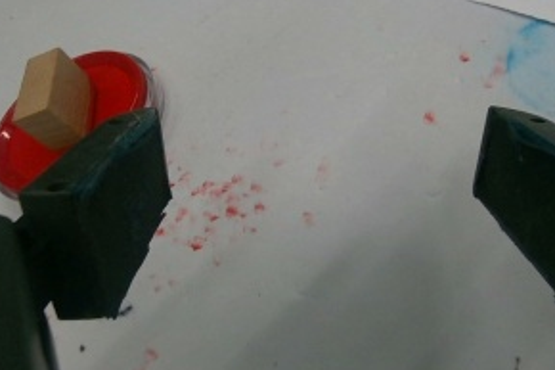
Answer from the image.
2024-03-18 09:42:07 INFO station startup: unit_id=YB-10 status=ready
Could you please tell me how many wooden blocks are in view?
Just one.
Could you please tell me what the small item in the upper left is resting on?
The wooden block is resting on a round red dish.
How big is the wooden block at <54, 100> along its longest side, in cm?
3.8
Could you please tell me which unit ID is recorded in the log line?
The unit ID recorded in the log line is YB-10.
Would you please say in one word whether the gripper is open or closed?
Open.
